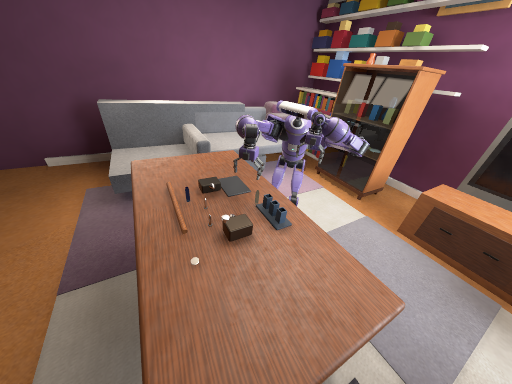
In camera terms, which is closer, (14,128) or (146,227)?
(146,227)

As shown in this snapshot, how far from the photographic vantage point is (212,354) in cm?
52.9

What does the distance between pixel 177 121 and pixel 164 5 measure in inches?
59.46

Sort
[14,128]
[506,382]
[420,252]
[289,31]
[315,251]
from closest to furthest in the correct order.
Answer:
[315,251], [506,382], [420,252], [14,128], [289,31]

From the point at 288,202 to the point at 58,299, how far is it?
1.72 m

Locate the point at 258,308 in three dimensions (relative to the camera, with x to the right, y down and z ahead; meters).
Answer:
(0.008, 0.387, 0.641)

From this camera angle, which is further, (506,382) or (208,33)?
(208,33)

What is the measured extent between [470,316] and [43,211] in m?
4.04

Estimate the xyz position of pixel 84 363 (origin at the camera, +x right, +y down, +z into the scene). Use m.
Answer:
(-0.958, 0.958, 1.079)

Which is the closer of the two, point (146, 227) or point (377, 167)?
point (146, 227)

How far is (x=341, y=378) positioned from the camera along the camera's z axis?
3.691 feet

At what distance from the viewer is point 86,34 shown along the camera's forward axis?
240.5 cm

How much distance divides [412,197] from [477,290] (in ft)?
5.42

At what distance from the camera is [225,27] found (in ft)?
10.02

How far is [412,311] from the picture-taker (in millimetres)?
1486

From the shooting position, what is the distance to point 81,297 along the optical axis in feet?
4.48

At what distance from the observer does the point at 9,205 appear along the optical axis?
82.28 inches

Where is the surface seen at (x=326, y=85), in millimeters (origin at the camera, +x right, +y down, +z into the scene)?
(1490, -2252, 4082)

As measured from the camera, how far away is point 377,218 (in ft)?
8.21

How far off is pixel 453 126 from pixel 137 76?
4.44 metres

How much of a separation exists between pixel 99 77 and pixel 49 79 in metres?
0.53

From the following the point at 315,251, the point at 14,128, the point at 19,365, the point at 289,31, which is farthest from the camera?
the point at 289,31

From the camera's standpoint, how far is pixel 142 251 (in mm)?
787
